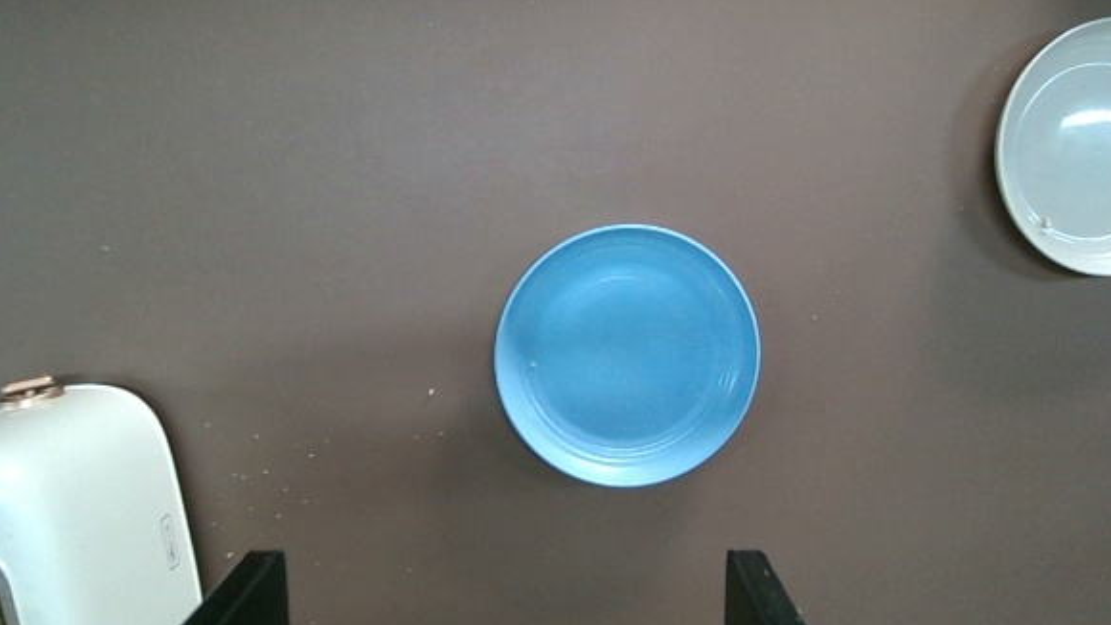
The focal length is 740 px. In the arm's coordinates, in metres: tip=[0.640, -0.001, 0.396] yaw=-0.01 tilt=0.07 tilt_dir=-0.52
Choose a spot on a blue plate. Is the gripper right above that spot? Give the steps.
Blue plate: at (629, 351)
Where the gripper would land: (510, 305)
Offset right in the picture ≈ 0.089 m
Offset up in the picture ≈ -0.041 m
Picture right, in the arm's axes = (cos(yaw), sin(yaw)) = (cos(-0.01), sin(-0.01)) = (1.000, -0.010)
Picture up, in the arm's axes = (-sin(yaw), cos(yaw)) = (0.010, 1.000)
Move = offset right · picture right + offset up · picture up = 0.089 · (1.000, -0.010) + (-0.041) · (0.010, 1.000) = (0.089, -0.042) m
Goal = tip + move = (0.640, -0.001) + (0.089, -0.042) = (0.729, -0.043) m
Distance to move = √(0.089² + (-0.042)²) = 0.098 m
Lined up (within 0.02 m)? 0.098 ≥ 0.02, so no
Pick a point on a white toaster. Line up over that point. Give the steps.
White toaster: at (58, 486)
Where the gripper would land: (510, 305)
Offset right in the picture ≈ -0.258 m
Offset up in the picture ≈ -0.079 m
Picture right, in the arm's axes = (cos(yaw), sin(yaw)) = (cos(-0.01), sin(-0.01)) = (1.000, -0.010)
Picture up, in the arm's axes = (-sin(yaw), cos(yaw)) = (0.010, 1.000)
Move = offset right · picture right + offset up · picture up = -0.258 · (1.000, -0.010) + (-0.079) · (0.010, 1.000) = (-0.259, -0.076) m
Goal = tip + move = (0.640, -0.001) + (-0.259, -0.076) = (0.381, -0.077) m
Distance to move = √((-0.259)² + (-0.076)²) = 0.270 m
Already lined up (within 0.02 m)? 0.270 ≥ 0.02, so no
